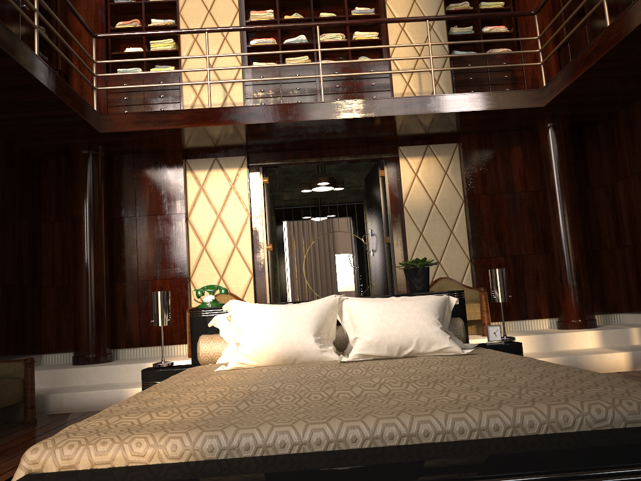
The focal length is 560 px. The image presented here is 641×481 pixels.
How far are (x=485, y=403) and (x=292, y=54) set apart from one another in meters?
5.31

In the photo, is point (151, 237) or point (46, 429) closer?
point (46, 429)

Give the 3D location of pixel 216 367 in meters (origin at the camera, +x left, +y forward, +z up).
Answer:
(0.47, 2.52, -0.58)

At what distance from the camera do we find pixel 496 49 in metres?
5.80

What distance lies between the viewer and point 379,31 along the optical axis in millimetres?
5891

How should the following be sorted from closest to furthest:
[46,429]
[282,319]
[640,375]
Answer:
[282,319]
[46,429]
[640,375]

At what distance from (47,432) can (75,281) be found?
70.3 inches

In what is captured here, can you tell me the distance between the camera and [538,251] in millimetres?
5295

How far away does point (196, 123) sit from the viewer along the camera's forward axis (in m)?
4.70

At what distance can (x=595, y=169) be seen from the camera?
5407 mm

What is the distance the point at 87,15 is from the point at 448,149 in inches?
153

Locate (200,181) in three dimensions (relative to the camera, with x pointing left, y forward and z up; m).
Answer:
(1.16, 5.39, 0.57)

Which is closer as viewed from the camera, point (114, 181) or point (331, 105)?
point (331, 105)

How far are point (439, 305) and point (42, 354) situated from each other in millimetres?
4122

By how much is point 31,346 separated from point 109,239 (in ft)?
3.76

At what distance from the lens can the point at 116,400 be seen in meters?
3.96

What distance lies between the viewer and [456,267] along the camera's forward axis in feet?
17.5

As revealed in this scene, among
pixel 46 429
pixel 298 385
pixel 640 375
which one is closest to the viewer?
pixel 298 385

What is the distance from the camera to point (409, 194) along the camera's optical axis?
17.8 feet

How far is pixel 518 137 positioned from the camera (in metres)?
5.43

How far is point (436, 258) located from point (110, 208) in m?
3.14

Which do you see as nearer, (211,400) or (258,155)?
(211,400)

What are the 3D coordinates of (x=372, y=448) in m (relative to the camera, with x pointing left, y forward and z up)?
(-0.10, 1.11, -0.42)
